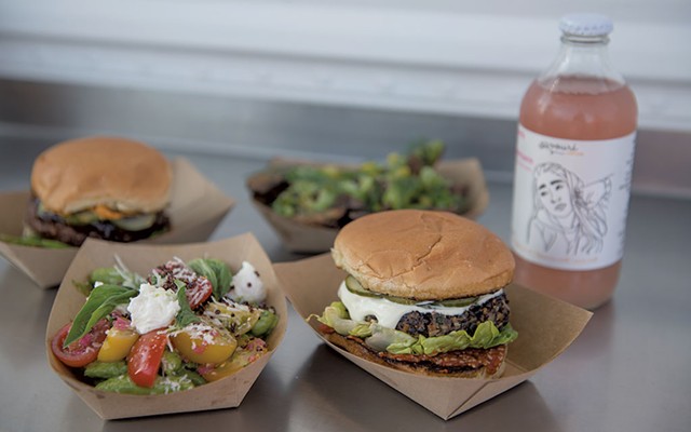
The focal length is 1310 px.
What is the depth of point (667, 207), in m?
1.007
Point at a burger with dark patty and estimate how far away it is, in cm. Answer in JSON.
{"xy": [423, 294], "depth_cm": 72.8}
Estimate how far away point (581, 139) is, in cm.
78.2
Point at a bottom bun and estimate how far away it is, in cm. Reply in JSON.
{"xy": [430, 366], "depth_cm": 73.4}
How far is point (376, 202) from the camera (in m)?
0.928
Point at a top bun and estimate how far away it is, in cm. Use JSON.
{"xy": [422, 255], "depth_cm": 74.3}
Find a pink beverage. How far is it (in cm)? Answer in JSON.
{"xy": [574, 171], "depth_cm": 78.3}
